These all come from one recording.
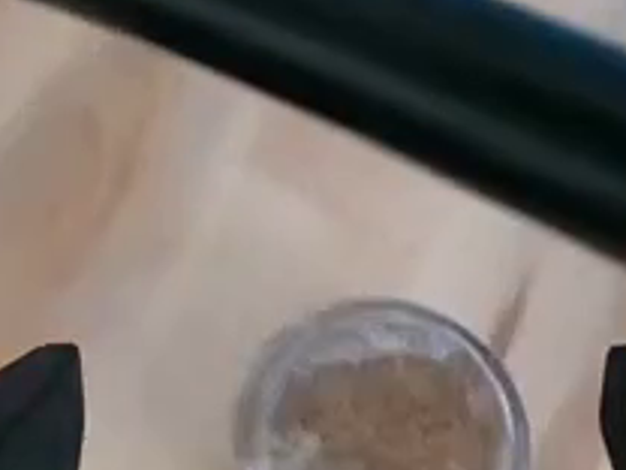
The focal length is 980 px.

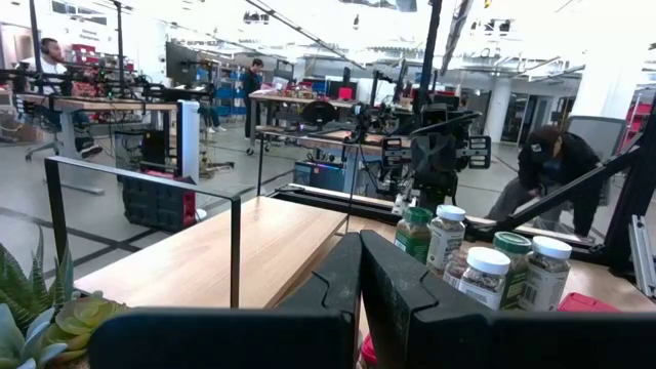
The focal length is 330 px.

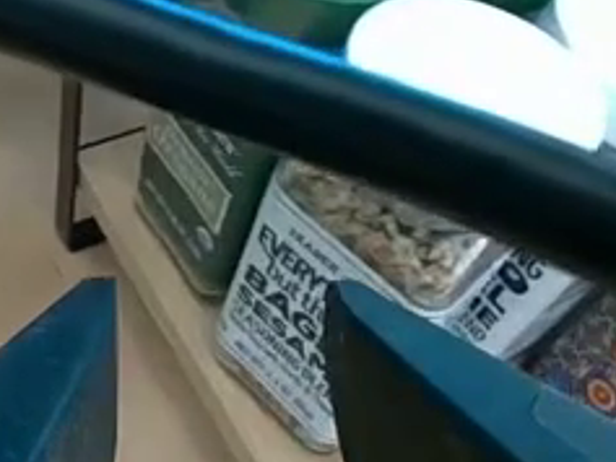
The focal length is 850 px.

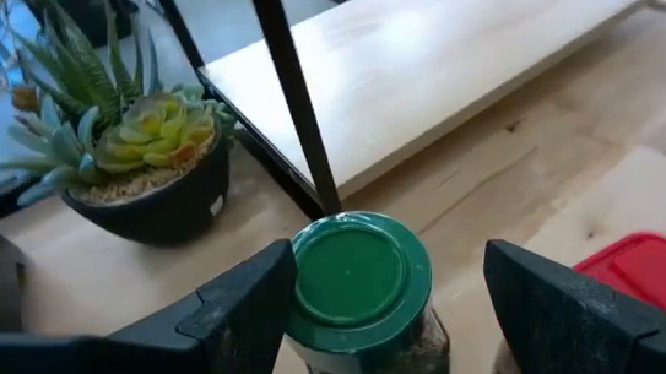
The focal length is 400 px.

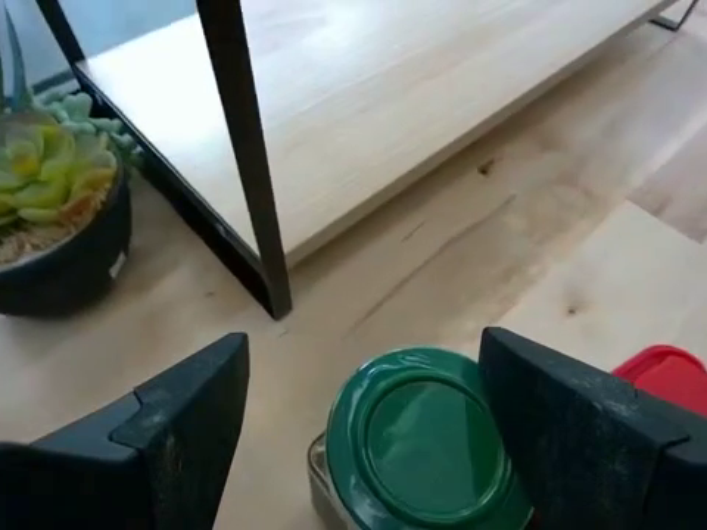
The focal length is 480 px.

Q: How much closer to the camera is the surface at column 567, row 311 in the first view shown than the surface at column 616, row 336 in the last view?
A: 4.7cm
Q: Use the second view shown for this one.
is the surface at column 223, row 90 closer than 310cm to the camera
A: no
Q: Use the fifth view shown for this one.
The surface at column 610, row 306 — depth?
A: about 24.5cm
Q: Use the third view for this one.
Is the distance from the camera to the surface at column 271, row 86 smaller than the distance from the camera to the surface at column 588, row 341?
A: yes
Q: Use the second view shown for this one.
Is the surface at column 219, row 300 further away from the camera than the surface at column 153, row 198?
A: no
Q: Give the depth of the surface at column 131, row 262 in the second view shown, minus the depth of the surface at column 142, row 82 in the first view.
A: 19.6cm
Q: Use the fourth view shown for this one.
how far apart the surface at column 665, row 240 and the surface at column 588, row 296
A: about 8.4cm
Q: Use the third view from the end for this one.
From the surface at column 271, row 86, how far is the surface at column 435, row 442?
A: about 4.4cm
